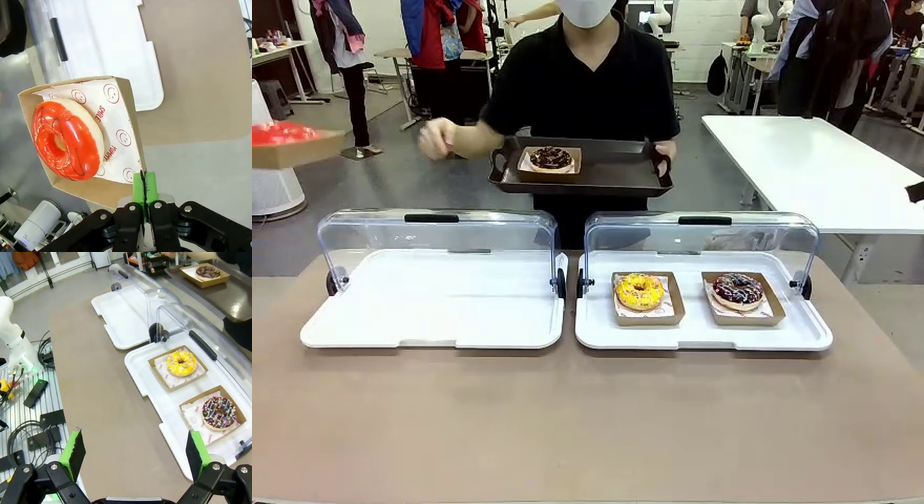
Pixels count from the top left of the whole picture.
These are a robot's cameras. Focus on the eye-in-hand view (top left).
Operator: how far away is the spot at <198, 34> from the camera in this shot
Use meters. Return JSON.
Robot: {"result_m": 0.416}
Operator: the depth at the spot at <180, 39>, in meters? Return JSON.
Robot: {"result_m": 0.431}
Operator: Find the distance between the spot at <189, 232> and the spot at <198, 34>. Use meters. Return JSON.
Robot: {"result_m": 0.457}
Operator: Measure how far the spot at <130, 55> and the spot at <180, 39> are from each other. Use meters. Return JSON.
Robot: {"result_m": 0.135}
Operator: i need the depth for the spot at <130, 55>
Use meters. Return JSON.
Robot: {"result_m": 0.463}
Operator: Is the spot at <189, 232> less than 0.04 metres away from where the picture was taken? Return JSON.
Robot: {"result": false}
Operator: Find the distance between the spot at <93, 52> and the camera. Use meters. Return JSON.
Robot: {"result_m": 0.474}
